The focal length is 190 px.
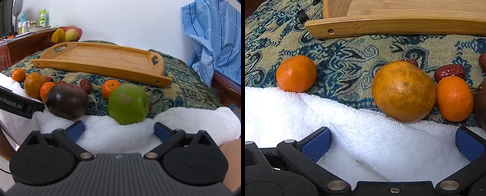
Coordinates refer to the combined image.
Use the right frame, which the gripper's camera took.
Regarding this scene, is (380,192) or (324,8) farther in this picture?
(324,8)

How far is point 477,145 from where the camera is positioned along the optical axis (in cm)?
9.7

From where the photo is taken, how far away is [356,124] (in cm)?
14.7

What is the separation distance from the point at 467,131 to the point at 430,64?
96 millimetres

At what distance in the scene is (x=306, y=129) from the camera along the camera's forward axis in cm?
15.3

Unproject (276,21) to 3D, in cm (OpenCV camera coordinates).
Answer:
(-16.4, -13.1, 29.5)

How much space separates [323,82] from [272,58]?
97 mm

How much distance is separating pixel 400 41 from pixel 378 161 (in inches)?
5.56

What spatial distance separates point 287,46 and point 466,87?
0.732 ft

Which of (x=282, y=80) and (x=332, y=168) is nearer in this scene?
(x=332, y=168)

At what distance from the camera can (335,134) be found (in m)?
0.15

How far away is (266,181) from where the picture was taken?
0.201 ft

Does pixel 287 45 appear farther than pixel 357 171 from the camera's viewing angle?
Yes

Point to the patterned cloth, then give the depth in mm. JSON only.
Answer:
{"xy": [349, 54], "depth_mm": 212}

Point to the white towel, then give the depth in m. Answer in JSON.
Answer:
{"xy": [370, 142], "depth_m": 0.138}

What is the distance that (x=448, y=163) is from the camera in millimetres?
127

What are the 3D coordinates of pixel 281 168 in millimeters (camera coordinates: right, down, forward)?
(-46, 38, 92)

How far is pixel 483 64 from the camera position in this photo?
17.1 cm

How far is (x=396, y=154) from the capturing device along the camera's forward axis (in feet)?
0.43
